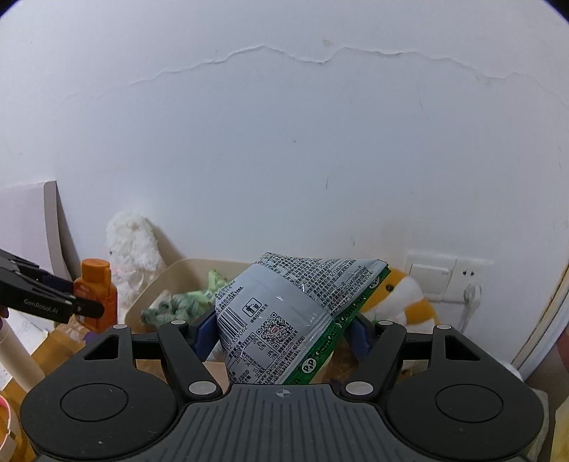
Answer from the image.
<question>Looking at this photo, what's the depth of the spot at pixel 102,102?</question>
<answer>approximately 0.36 m</answer>
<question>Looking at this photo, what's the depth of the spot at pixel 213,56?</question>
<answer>approximately 0.29 m</answer>
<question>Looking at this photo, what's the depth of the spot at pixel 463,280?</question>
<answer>approximately 0.36 m</answer>
